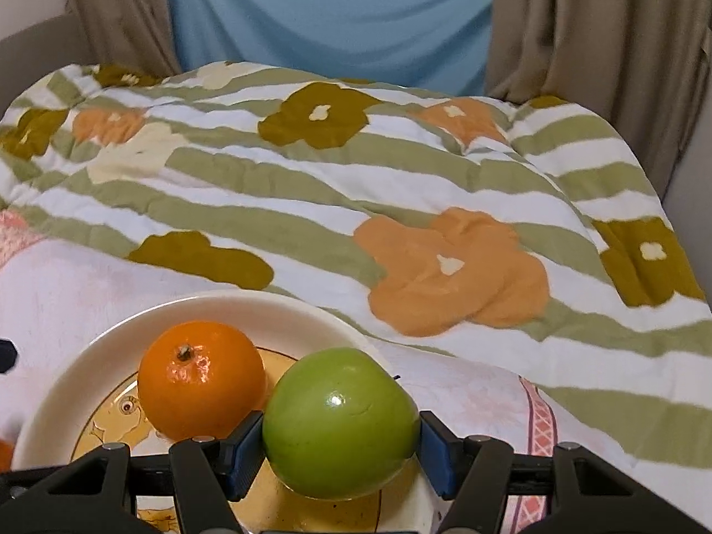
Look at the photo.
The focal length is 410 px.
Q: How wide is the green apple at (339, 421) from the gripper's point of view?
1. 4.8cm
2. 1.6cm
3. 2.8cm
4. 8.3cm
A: 1
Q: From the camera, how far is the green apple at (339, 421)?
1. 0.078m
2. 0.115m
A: 2
